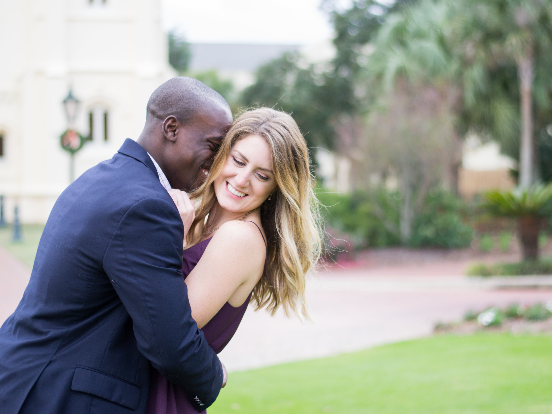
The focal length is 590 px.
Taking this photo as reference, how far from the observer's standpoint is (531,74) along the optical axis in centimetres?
1807

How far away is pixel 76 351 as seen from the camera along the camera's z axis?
1.70 m

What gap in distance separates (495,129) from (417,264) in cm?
529

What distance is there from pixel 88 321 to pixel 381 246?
61.3 feet

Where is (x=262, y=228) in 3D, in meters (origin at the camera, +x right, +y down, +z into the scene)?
(-0.05, 0.09, 2.33)

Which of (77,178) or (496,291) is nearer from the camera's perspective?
(77,178)

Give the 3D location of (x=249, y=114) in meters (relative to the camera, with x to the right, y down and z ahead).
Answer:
(-0.10, -0.36, 2.27)

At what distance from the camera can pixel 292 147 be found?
226cm

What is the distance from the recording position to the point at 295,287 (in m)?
2.40

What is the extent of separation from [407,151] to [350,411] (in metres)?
15.0

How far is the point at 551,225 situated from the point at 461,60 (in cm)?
630

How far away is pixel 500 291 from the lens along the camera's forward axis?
511 inches

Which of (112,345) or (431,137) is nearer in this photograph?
(112,345)

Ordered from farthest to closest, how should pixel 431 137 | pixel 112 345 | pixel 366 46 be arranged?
pixel 366 46 → pixel 431 137 → pixel 112 345

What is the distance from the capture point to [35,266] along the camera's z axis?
1831 millimetres

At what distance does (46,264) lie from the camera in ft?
5.72

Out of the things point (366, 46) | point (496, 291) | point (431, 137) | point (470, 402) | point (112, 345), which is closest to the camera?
point (112, 345)

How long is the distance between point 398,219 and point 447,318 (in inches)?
406

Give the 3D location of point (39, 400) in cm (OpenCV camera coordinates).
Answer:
(-68, 56, 170)

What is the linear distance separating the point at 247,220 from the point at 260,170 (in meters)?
0.20

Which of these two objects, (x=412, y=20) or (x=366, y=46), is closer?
(x=412, y=20)

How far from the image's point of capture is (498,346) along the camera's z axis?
6.86m

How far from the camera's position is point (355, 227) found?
2062 centimetres
